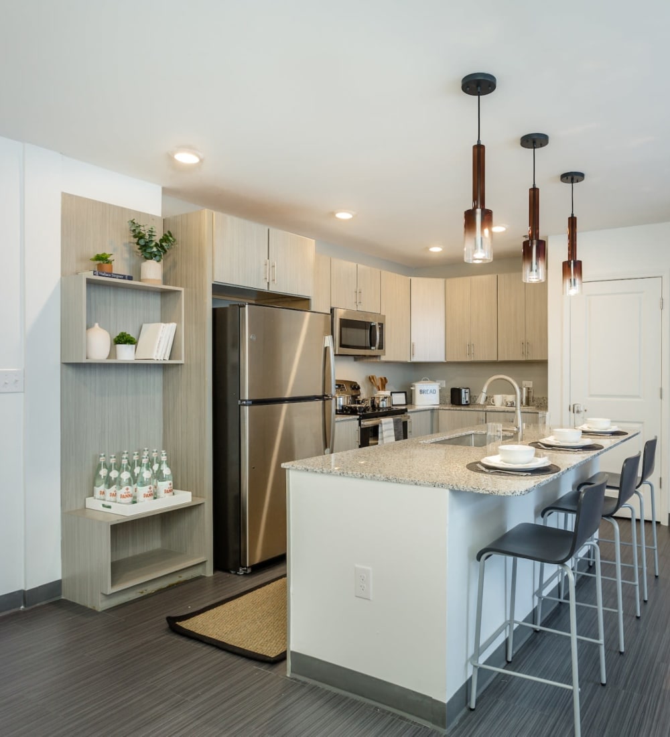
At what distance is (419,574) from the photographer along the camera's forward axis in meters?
2.08

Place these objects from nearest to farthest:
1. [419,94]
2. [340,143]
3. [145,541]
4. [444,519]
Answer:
[444,519]
[419,94]
[340,143]
[145,541]

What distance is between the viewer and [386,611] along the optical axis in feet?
7.08

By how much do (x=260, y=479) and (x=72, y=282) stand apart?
5.25 ft

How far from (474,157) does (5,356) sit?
2515mm

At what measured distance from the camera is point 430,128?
289cm

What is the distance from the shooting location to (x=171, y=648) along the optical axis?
2639 millimetres

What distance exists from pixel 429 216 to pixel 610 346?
1.96m

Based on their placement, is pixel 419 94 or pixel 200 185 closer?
pixel 419 94

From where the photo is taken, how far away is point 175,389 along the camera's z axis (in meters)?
3.76

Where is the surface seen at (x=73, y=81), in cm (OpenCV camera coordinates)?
(-110, -121, 244)

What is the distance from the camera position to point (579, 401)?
512 cm

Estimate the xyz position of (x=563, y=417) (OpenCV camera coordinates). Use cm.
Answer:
(206, 44, 520)

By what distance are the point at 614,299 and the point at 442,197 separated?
197 centimetres

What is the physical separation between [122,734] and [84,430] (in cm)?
178

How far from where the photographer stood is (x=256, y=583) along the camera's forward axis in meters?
3.44

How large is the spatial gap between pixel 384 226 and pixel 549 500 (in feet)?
8.83

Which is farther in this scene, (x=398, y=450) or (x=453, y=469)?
(x=398, y=450)

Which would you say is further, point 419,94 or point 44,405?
point 44,405

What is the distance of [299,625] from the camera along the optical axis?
237cm

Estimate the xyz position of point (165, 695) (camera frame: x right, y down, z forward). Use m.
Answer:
(-0.66, 1.27, 2.26)

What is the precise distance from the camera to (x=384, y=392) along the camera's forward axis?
584 cm

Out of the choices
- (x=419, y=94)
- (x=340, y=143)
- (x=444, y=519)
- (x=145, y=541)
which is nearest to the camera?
(x=444, y=519)
